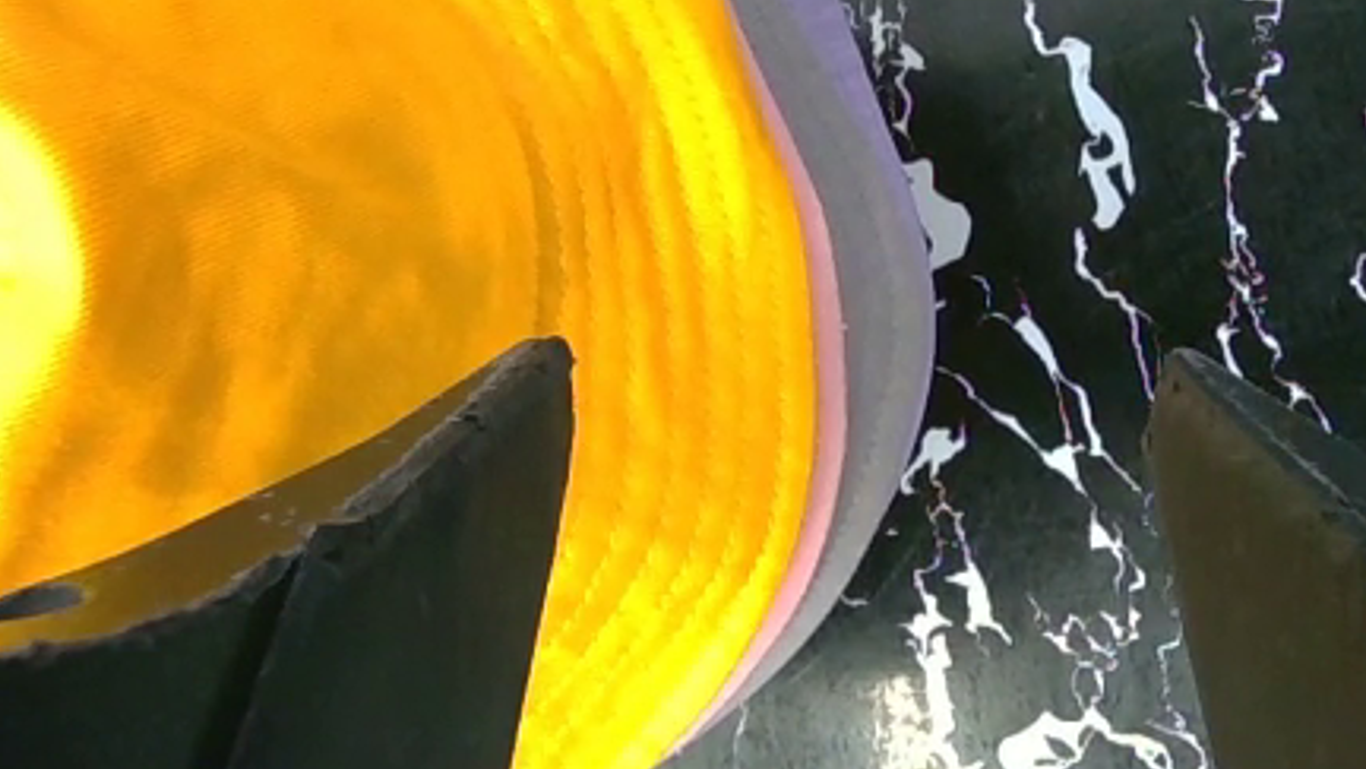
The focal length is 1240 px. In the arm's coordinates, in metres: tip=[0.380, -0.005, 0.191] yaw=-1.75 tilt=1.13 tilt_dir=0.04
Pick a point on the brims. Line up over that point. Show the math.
Brims: pixel (858, 390)
Spot straight below the gripper: (1149, 428)
Error right in the picture ~ -0.034 m
Error up in the picture ~ 0.004 m
Picture right, in the arm's axes = (cos(yaw), sin(yaw)) = (cos(-1.75), sin(-1.75)) = (-0.178, -0.984)
Picture up, in the arm's axes = (-sin(yaw), cos(yaw)) = (0.984, -0.178)
Move = error right * picture right + error up * picture up = -0.034 * (-0.178, -0.984) + 0.004 * (0.984, -0.178) = (0.010, 0.033) m
Target = tip + move = (0.380, -0.005) + (0.010, 0.033) = (0.390, 0.028) m
Length of the move = sqrt(0.010**2 + 0.033**2) = 0.034 m
Already lined up (within 0.02 m)? 0.034 >= 0.02, so no
